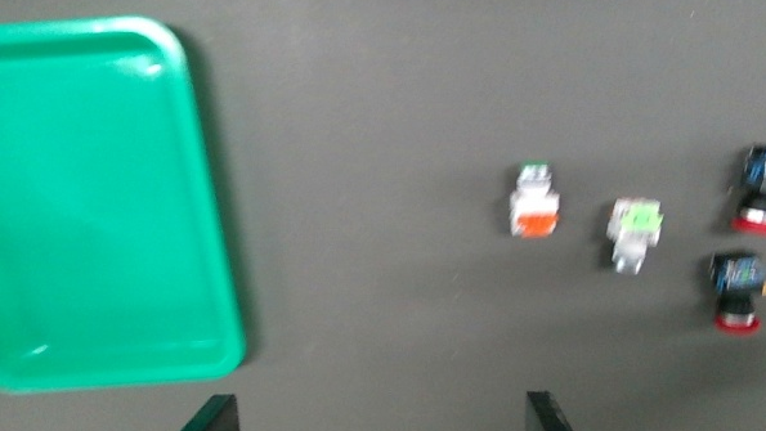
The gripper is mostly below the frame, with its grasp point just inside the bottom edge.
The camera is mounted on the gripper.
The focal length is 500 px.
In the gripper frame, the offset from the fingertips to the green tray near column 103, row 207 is 28.5 centimeters to the left, 6.4 centimeters up and 30.9 centimeters forward.
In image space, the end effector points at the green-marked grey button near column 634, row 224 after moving up.
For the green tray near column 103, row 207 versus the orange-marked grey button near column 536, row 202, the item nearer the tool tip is the orange-marked grey button.
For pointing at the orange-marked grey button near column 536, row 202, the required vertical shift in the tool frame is up.
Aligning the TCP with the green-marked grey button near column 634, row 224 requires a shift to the right.
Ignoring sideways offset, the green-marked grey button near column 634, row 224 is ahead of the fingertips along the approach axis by 28.8 centimeters.
